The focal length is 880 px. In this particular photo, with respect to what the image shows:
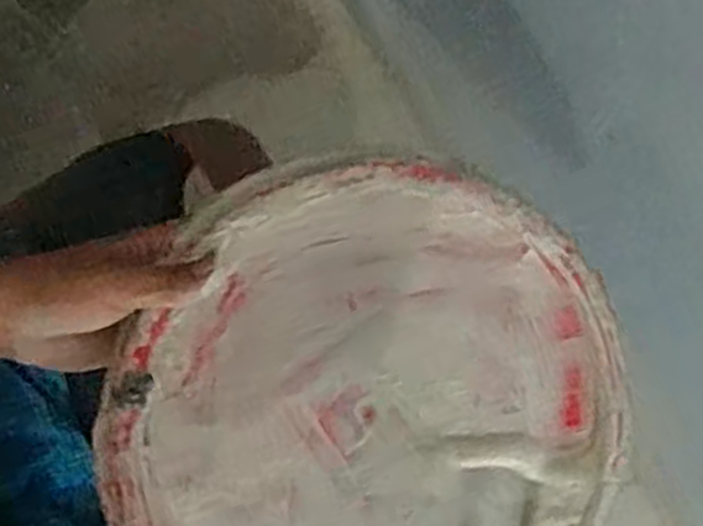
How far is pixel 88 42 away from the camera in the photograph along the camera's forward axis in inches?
39.38

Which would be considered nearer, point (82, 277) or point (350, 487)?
point (82, 277)

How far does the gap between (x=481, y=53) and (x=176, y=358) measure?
0.625 metres

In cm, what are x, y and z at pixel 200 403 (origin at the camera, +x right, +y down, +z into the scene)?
(-8.4, 7.8, 48.7)

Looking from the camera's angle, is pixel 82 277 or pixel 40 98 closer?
pixel 82 277

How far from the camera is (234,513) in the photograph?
49.5 cm

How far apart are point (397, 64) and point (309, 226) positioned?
48.5 cm

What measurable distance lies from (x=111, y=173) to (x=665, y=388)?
0.749 meters

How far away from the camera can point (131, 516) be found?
467 mm

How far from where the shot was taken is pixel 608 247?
3.515 feet

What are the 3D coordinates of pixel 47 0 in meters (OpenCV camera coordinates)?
(-0.327, -0.281, 0.955)

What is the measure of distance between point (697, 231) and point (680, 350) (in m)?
0.141

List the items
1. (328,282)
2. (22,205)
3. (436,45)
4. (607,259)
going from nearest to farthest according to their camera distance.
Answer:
(328,282) → (22,205) → (436,45) → (607,259)

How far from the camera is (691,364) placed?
1.053 meters

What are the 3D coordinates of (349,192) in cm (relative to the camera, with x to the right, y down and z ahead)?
(-0.2, -3.8, 48.5)

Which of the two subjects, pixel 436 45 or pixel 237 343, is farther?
pixel 436 45

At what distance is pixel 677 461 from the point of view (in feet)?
3.430

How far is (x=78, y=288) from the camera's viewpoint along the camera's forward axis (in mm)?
457

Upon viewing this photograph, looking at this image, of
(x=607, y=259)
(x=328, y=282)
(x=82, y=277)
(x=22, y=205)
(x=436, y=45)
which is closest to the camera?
(x=82, y=277)

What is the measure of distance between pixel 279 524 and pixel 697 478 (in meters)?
0.694

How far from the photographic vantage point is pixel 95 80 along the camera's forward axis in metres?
1.006

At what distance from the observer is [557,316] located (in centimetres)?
53.8

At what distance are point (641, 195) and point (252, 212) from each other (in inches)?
27.04
